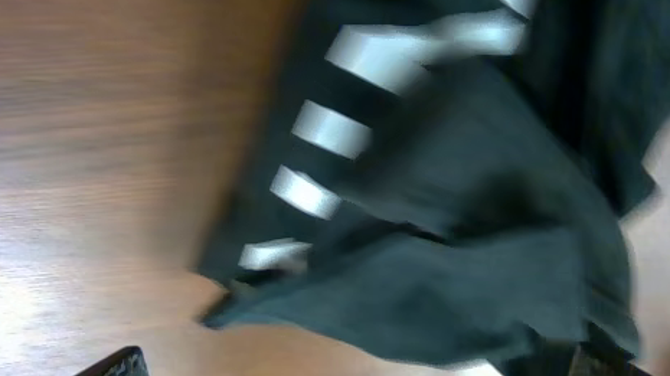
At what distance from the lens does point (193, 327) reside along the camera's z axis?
28.2cm

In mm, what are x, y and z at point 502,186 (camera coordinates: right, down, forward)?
(86, -1, 236)

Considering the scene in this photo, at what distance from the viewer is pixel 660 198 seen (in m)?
0.292

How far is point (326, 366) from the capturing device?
318 millimetres

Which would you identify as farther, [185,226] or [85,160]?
[185,226]

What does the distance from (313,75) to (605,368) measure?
172 millimetres

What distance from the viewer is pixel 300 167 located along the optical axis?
9.42 inches

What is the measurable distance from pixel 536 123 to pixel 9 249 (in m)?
0.266

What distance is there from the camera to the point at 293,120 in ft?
0.743

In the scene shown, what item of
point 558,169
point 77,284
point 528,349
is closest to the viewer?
point 558,169

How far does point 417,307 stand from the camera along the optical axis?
0.896ft

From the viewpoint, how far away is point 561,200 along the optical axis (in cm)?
23.8

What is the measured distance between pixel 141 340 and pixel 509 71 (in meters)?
0.254

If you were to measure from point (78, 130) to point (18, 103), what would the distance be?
24 millimetres

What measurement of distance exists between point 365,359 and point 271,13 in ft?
0.761

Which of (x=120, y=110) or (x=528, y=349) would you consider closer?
(x=120, y=110)

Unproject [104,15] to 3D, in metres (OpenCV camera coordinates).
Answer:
(-0.092, -0.069, 0.194)

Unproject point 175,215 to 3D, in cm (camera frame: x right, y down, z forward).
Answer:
(-8.1, 1.4, 24.3)

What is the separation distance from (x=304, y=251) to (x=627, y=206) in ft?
0.592

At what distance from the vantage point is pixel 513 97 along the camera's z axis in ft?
0.723

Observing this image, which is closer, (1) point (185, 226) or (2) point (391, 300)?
(1) point (185, 226)

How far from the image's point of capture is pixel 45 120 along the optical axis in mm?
210

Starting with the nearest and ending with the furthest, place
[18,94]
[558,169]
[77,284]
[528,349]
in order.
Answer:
[18,94] → [558,169] → [77,284] → [528,349]
